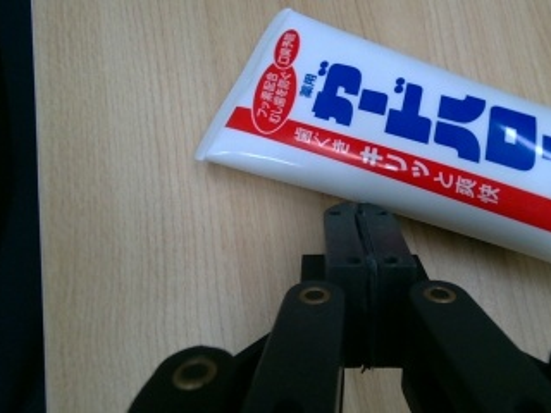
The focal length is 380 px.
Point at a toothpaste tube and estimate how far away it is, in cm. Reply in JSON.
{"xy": [348, 121], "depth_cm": 10.5}
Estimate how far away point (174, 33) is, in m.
0.13
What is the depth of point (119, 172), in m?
0.11
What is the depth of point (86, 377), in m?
0.10
